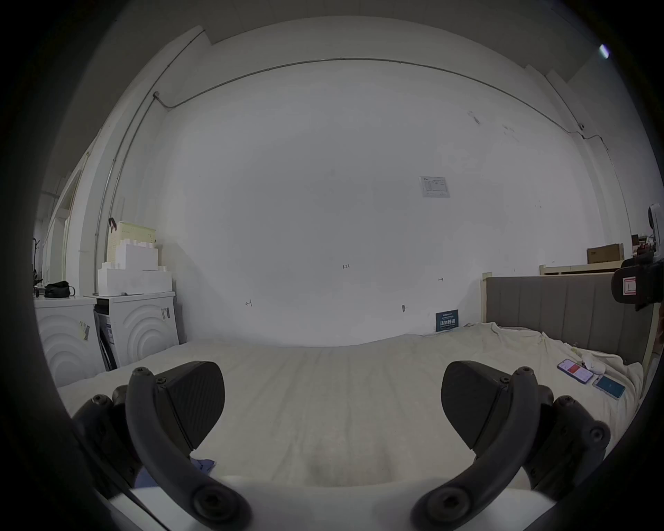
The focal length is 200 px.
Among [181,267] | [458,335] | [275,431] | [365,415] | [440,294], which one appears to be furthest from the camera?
[181,267]

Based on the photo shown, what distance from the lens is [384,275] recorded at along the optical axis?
1159 mm

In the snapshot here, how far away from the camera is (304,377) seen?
27.18 inches

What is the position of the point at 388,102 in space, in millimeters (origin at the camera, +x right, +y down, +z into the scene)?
(470, -1376, 1226)

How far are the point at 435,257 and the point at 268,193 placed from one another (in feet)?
3.875

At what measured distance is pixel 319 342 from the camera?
1149 millimetres

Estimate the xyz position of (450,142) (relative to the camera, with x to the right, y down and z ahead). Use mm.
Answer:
(944, -991, 1181)

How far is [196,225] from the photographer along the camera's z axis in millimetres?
1247

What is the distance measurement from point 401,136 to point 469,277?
44.40 inches

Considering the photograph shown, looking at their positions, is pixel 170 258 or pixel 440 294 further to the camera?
pixel 170 258

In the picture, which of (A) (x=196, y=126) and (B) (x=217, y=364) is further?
(A) (x=196, y=126)

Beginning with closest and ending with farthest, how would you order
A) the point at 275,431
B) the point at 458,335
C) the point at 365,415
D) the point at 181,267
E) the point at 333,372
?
the point at 275,431, the point at 365,415, the point at 333,372, the point at 458,335, the point at 181,267

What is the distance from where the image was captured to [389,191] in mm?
1187

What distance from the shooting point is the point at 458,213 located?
3.789 feet

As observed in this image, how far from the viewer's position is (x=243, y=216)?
4.023ft

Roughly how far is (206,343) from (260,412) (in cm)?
86.3

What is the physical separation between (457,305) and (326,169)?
1.269m

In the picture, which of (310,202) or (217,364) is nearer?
(217,364)

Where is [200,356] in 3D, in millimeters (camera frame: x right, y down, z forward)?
(-705, 480, 817)

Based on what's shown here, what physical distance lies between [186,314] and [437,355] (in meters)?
1.662

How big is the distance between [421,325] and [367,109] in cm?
165.9

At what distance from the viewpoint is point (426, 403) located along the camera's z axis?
43.5 centimetres

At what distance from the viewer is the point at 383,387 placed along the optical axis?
0.571 metres
